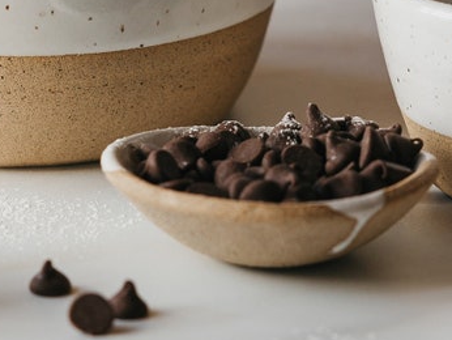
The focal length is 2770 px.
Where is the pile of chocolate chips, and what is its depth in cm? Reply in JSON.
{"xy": [281, 158], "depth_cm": 87.9}
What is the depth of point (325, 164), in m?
0.881
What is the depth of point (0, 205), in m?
0.936
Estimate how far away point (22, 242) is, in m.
0.908
